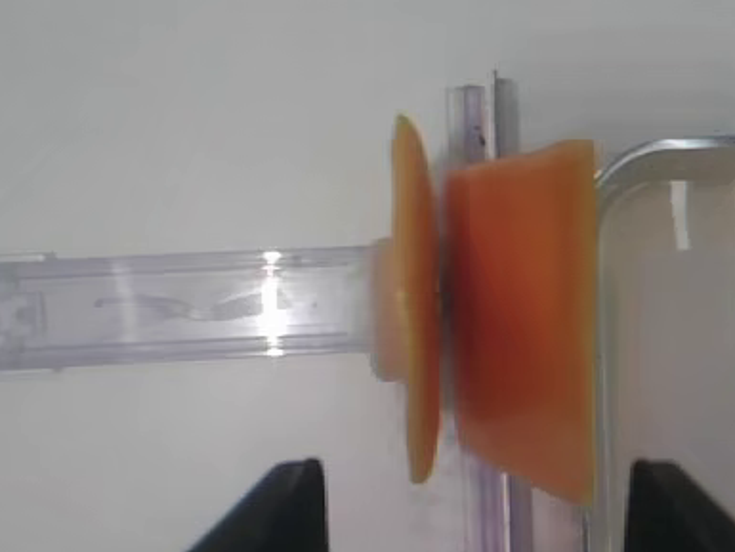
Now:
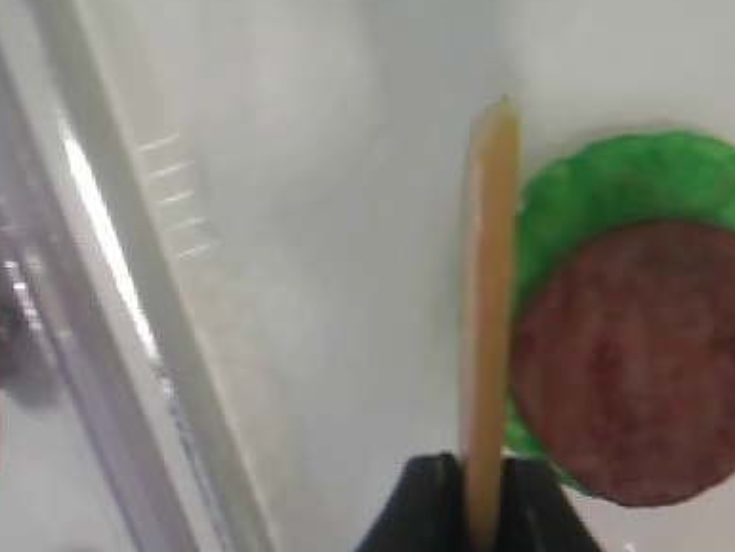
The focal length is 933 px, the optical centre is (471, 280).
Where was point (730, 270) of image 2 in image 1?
out of view
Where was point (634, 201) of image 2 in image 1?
out of view
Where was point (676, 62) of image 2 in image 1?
out of view
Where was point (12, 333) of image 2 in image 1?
out of view
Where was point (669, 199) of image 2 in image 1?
out of view
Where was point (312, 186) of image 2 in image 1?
out of view
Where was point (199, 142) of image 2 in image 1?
out of view
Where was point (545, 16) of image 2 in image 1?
out of view
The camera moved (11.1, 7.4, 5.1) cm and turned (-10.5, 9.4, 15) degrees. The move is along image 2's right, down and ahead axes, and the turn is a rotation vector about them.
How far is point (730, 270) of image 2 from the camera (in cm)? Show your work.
Match in image 1: out of view, so can't triangulate
Depth by eye ≈ 27.4 cm
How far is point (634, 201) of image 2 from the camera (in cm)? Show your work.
Match in image 1: out of view, so can't triangulate
Depth by eye ≈ 28.7 cm
